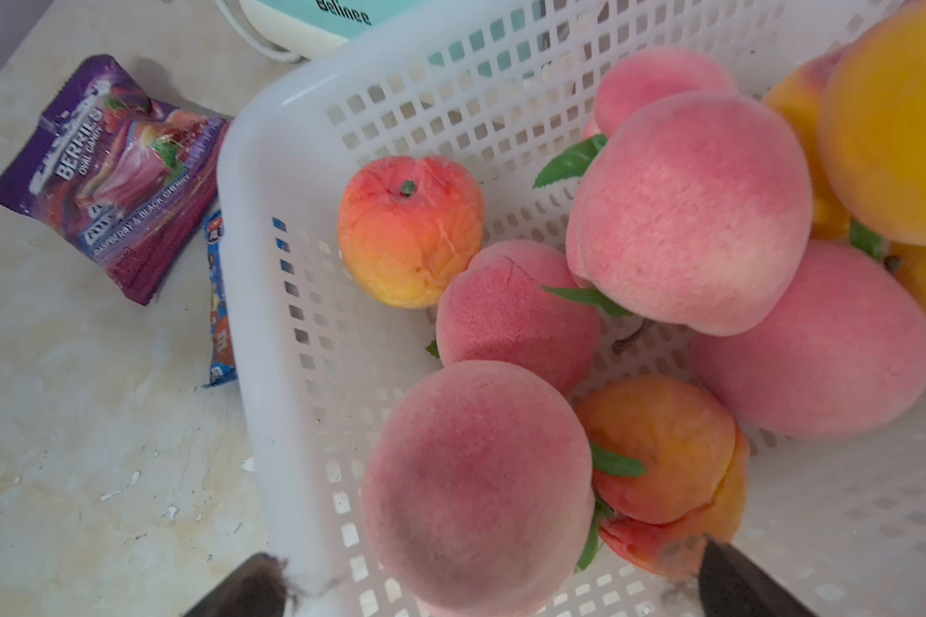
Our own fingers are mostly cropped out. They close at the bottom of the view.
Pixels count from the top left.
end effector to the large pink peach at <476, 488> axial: 0.027m.
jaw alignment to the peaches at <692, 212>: Right by 0.058m; up by 0.058m.
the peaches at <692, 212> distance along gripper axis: 0.068m.
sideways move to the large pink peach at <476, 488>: Left by 0.005m.
